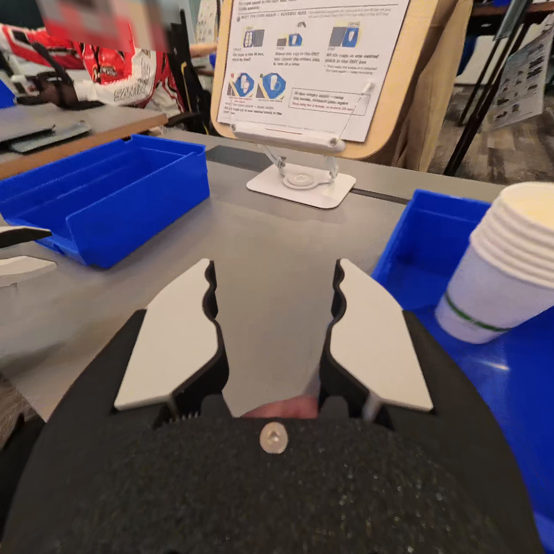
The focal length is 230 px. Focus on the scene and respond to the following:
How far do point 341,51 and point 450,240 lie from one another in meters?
0.317

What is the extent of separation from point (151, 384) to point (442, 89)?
147.7 cm

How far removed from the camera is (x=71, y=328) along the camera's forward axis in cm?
29.8

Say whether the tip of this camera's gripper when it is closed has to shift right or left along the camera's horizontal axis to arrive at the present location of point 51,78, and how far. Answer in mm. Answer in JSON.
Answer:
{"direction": "left", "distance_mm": 889}

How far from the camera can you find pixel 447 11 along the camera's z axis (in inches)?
35.52

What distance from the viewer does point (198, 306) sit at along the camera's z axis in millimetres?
89

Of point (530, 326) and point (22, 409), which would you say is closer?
point (530, 326)

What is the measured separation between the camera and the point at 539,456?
194 mm

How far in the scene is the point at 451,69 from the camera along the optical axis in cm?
98.1

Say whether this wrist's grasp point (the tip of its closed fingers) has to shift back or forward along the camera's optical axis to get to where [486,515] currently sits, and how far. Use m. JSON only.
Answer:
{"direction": "back", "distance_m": 0.101}

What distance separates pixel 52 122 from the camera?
841mm

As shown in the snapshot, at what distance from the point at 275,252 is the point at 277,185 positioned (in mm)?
234

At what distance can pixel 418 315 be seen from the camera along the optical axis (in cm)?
29.4

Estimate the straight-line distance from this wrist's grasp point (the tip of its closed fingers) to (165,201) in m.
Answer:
0.362

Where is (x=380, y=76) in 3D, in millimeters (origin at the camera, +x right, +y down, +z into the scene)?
(148, -287, 333)

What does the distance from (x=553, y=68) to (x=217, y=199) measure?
21.226 feet

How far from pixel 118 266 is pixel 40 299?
106 mm

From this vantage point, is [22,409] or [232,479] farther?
[22,409]

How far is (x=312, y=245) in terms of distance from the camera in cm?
39.7

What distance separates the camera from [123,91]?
3.425 ft

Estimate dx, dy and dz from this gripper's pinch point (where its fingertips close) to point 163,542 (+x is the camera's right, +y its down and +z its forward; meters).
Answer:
(-0.017, 0.052, -0.106)

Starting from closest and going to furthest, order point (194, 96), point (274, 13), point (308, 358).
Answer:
point (308, 358), point (274, 13), point (194, 96)

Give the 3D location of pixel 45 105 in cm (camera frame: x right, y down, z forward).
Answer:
(-105.9, -78.6, 106.5)

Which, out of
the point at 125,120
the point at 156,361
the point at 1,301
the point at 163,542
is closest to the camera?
the point at 163,542

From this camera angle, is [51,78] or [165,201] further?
[51,78]

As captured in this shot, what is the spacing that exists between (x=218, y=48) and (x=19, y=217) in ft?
1.508

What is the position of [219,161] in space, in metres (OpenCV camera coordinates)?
(-0.164, -0.330, 0.663)
